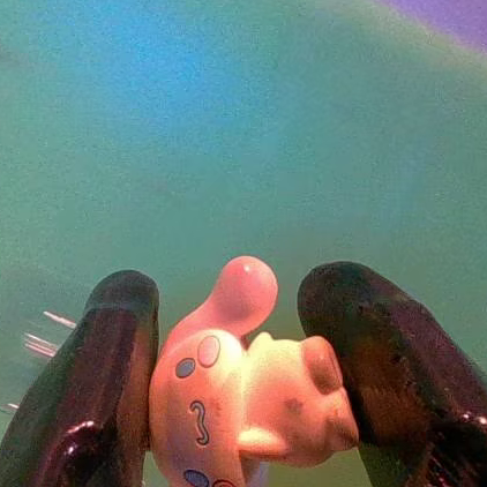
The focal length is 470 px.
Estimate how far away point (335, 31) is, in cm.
12.0
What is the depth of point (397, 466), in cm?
6.7
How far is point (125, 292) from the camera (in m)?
0.086
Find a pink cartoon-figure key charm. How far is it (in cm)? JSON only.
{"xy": [235, 409], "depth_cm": 7.3}
